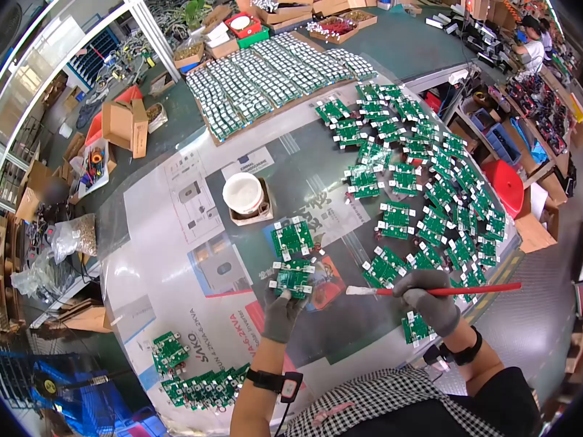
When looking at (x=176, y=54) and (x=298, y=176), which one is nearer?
(x=298, y=176)

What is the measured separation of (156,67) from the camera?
103.3cm

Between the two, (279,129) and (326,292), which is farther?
(279,129)

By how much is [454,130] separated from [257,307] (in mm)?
1694

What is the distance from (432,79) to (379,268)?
3.016 feet

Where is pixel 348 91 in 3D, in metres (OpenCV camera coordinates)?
(0.206, -0.453, 0.695)

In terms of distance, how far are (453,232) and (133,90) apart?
143.3cm

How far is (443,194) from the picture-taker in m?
0.53

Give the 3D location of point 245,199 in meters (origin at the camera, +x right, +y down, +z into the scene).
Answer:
(-0.118, -0.050, 0.569)

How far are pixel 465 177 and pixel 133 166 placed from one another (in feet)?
4.02

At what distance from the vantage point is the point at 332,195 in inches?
23.71

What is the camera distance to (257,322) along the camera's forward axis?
0.53 metres

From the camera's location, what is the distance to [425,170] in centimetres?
59.2

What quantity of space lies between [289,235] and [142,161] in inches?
26.82

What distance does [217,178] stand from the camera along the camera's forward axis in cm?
65.7

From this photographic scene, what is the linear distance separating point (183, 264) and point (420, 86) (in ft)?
3.71

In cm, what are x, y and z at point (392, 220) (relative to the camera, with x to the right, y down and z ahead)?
(26.0, 0.6, 53.8)

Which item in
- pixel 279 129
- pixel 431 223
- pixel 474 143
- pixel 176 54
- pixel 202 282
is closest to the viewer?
pixel 431 223

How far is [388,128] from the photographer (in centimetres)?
60.4

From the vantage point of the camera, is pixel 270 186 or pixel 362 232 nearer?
pixel 362 232

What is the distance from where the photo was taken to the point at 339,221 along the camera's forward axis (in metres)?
0.58

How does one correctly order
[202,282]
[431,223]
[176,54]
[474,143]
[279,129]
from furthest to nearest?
1. [474,143]
2. [176,54]
3. [279,129]
4. [202,282]
5. [431,223]

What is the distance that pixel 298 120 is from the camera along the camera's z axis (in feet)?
2.23
